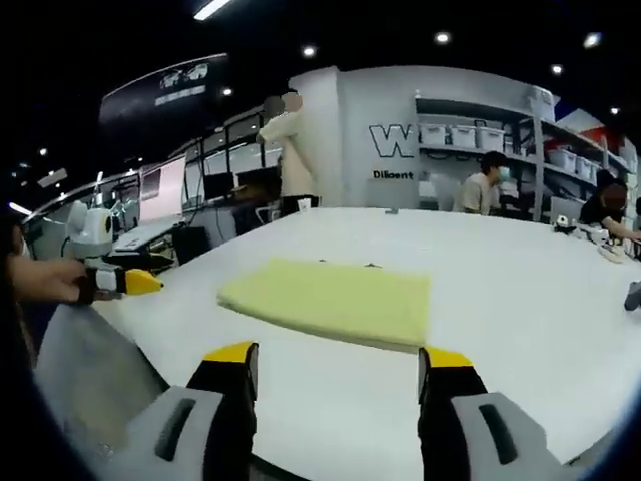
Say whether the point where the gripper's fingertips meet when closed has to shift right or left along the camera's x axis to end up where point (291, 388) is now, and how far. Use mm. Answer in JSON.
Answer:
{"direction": "left", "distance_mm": 56}

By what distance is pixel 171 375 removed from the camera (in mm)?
191

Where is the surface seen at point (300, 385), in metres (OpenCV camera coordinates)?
(-0.035, 0.153, 0.204)

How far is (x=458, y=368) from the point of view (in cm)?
7.2

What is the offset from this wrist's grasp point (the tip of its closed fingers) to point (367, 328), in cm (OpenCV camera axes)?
(3.9, 5.6, 16.0)

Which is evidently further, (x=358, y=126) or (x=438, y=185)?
(x=358, y=126)

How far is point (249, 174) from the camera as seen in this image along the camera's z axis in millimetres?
3478

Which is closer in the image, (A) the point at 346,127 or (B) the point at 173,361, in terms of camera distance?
(B) the point at 173,361

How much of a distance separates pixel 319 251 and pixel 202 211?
234.6 cm

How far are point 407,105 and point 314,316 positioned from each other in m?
2.984

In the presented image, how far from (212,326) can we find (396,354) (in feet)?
0.953

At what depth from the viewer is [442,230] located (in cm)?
71.1

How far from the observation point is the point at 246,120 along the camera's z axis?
11.606 ft

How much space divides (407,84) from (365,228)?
2715mm

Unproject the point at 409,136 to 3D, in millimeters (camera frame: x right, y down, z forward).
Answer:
(1022, -1512, 2379)

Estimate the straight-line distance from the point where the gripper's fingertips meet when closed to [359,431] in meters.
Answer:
0.117

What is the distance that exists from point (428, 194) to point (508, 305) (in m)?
1.884

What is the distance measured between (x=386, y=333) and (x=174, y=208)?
77.2cm

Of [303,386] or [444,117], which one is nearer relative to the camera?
[303,386]

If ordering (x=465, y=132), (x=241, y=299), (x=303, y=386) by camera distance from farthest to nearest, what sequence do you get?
(x=465, y=132) > (x=241, y=299) > (x=303, y=386)

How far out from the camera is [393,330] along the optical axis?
0.277 metres

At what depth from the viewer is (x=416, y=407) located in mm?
160

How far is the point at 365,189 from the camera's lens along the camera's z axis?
2835mm

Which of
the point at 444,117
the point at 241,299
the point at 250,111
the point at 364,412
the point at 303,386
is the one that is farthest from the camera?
the point at 250,111

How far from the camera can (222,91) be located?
2345 millimetres

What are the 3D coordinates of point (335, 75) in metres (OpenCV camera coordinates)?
(0.042, -2.399, 2.160)

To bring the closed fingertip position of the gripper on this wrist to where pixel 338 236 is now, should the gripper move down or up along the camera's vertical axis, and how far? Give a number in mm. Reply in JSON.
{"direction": "up", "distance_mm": 102}
